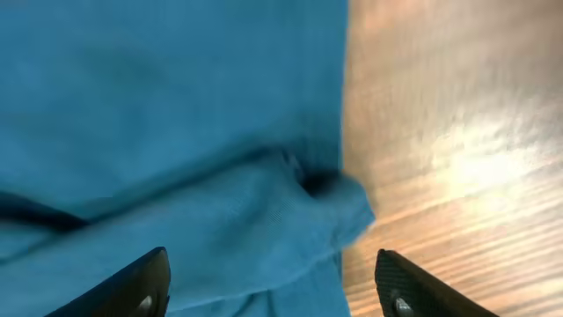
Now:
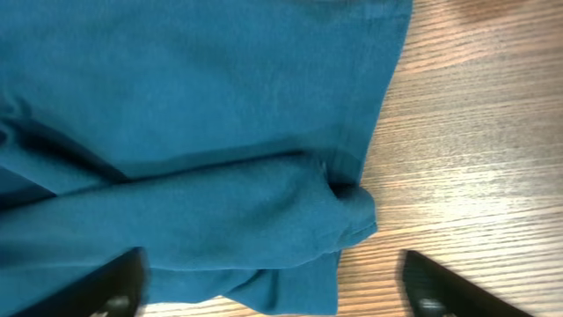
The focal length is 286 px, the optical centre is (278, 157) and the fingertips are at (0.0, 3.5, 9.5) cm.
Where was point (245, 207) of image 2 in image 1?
[215, 227]
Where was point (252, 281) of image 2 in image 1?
[246, 307]
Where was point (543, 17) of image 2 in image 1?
out of view
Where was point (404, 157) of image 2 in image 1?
[385, 128]
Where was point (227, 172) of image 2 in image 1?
[185, 191]
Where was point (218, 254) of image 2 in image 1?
[200, 287]
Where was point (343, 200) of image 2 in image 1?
[320, 197]
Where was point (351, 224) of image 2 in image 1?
[340, 221]
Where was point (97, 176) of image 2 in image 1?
[44, 228]
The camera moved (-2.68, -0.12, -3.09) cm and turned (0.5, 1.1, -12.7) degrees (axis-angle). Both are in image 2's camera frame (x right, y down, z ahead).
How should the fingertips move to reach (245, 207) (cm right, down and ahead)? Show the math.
Same point in image 1: (215, 227)
Lens distortion: small
With the camera's turn undone = (215, 227) rotated by (-0.5, -1.1, 12.7) degrees = (195, 214)
Shift in x = 195 - 245 = -50 px
Pixels from centre = 195 - 278 = -83 px
Depth = (focal length * move right - pixels from centre * move ahead) / shift = (286 * (-2.68) - (-83) * (-3.09)) / (-50) = (-766.48 - 256.47) / (-50) = -1022.95 / (-50) = 20.5 cm
Right of the camera = (x - centre x) * depth / focal length = (245 - 278) * 20.5 / 286 = -2.4 cm
Down from the camera = (y - centre y) * depth / focal length = (207 - 157) * 20.5 / 286 = 3.6 cm
From the fingertips = (right, down, depth) - fingertips = (-2.4, 3.6, 20.5) - (0.0, 3.5, 9.5) = (-2.4, 0.1, 11.0) cm
Would the fingertips close on that exact spot? no
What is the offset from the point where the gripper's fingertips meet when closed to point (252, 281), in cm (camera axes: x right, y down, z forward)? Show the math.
Same point in image 1: (246, 307)
Lens distortion: small
With the camera's turn undone = (246, 307) rotated by (-0.5, -1.1, 12.7) degrees = (208, 299)
Shift in x = 208 - 252 = -44 px
Pixels from centre = 208 - 278 = -70 px
Depth = (focal length * move right - pixels from centre * move ahead) / shift = (286 * (-2.68) - (-70) * (-3.09)) / (-44) = (-766.48 - 216.3) / (-44) = -982.78 / (-44) = 22.3 cm
Right of the camera = (x - centre x) * depth / focal length = (252 - 278) * 22.3 / 286 = -2.0 cm
Down from the camera = (y - centre y) * depth / focal length = (281 - 157) * 22.3 / 286 = 9.7 cm
From the fingertips = (right, down, depth) - fingertips = (-2.0, 9.7, 22.3) - (0.0, 3.5, 9.5) = (-2.0, 6.2, 12.8) cm
Would the fingertips close on that exact spot? no
